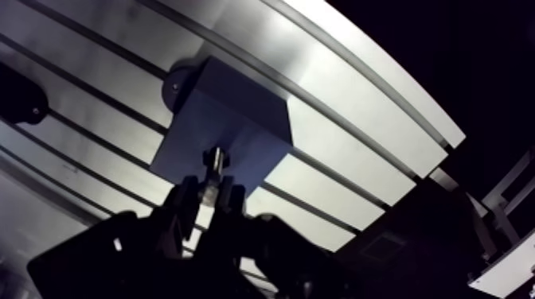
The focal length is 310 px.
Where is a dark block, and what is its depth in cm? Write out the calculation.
Pixel: (231, 116)
Opposite edges: (178, 111), (274, 167)
Apparent span = √((274 − 178)² + (167 − 111)²) = 111 px
Real span ≈ 7.3 cm
Distance = focal length × real span ÷ apparent span = 310 × 7.3 ÷ 111 = 20.4 cm
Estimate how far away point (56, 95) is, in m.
0.25
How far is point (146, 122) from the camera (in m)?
0.27
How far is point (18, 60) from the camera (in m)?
0.22
